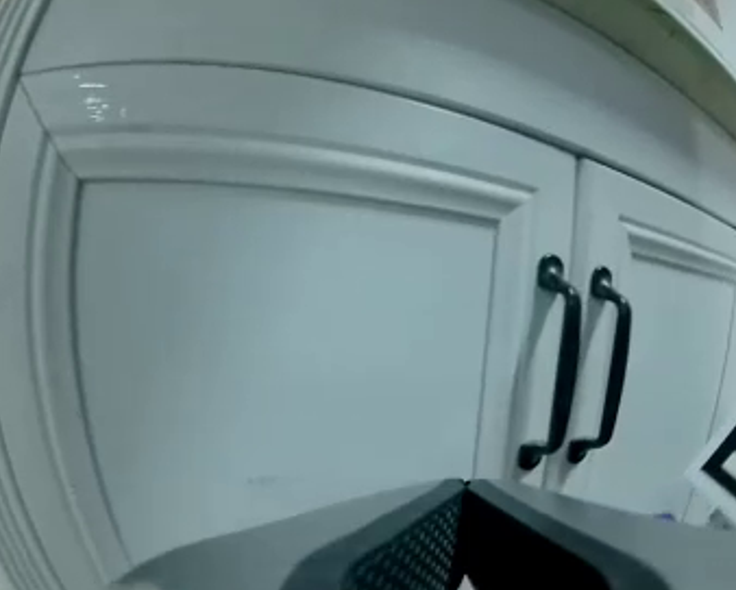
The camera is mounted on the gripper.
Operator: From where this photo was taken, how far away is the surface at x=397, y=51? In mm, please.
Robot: 132 millimeters
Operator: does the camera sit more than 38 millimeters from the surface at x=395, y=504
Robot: yep
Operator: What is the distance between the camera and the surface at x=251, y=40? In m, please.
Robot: 0.122 meters
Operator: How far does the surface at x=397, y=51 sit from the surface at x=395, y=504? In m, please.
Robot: 0.177 meters
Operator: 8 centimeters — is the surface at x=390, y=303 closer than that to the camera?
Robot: nope
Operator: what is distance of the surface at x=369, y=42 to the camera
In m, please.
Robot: 0.129 meters
